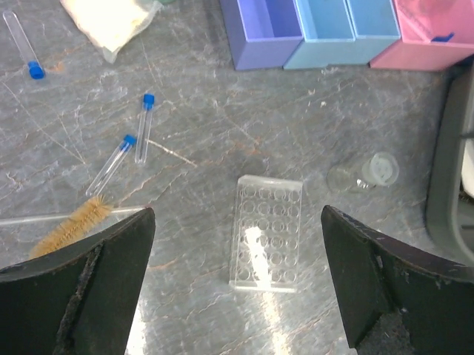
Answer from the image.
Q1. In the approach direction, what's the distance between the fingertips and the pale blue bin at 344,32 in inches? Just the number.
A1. 12.2

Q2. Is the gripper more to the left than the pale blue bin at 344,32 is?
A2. Yes

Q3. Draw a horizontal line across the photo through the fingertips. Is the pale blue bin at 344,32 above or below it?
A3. Above

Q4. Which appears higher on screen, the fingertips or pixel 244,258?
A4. The fingertips

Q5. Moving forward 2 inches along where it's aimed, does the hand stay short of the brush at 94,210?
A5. Yes

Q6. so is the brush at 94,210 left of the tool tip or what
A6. Yes

